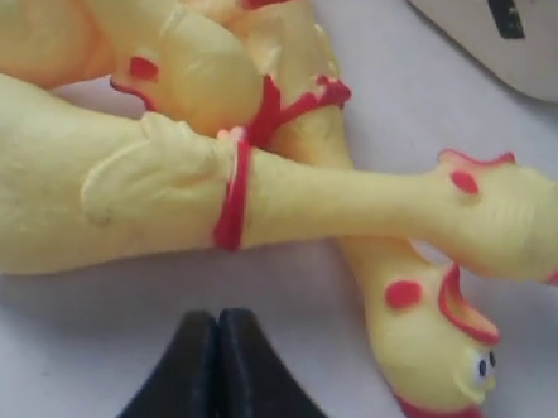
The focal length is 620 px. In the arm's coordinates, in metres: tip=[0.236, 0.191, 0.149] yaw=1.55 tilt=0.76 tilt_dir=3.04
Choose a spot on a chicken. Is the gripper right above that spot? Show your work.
Chicken: pixel (58, 185)
Going straight down, the gripper lands at: (175, 409)
Offset right in the image ~ -0.050 m
Offset up in the image ~ 0.073 m
Image right, in the arm's axes = (cos(yaw), sin(yaw)) = (cos(1.55), sin(1.55)) = (0.021, 1.000)
Image up, in the arm's axes = (-sin(yaw), cos(yaw)) = (-1.000, 0.021)
Move = offset right * image right + offset up * image up = -0.050 * (0.021, 1.000) + 0.073 * (-1.000, 0.021) = (-0.074, -0.048) m
Target = tip + move = (0.236, 0.191) + (-0.074, -0.048) = (0.162, 0.143) m
Distance to move = sqrt((-0.074)**2 + (-0.048)**2) = 0.088 m
Lined up (within 0.02 m)? 0.088 >= 0.02, so no
